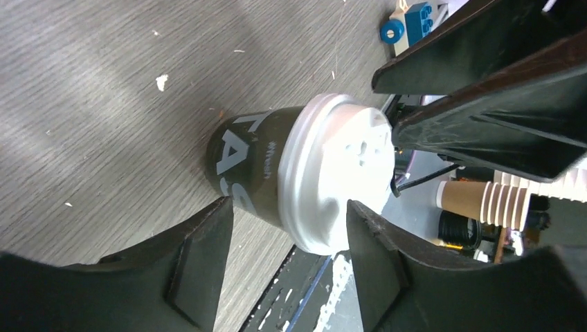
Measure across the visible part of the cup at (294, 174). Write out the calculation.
Physical size: about 7.8 cm
Opposite edges: (264, 221), (348, 96)
Size in pixels = sqrt((348 - 264)^2 + (221 - 96)^2) = 151 px
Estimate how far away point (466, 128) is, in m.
0.140
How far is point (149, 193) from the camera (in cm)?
18.0
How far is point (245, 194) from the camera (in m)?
0.167
